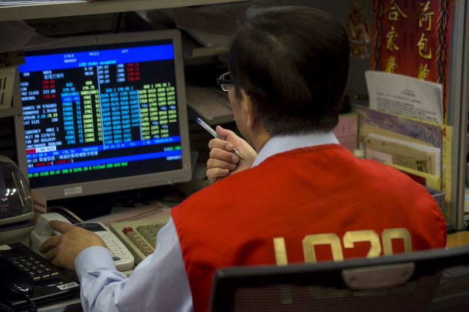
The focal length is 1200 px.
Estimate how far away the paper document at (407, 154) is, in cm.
252.8
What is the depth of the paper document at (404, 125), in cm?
252.5
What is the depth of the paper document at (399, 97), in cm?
252.5
